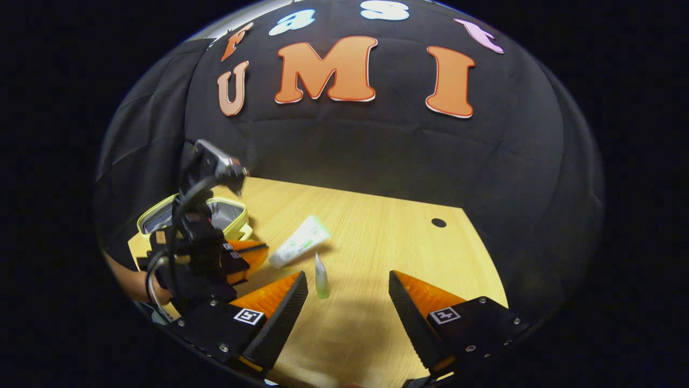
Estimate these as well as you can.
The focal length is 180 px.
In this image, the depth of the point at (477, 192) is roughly 52 cm.
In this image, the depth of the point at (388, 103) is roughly 44 cm.
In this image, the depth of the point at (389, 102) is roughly 44 cm.
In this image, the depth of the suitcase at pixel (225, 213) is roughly 48 cm.
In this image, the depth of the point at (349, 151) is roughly 58 cm.
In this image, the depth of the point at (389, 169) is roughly 58 cm.
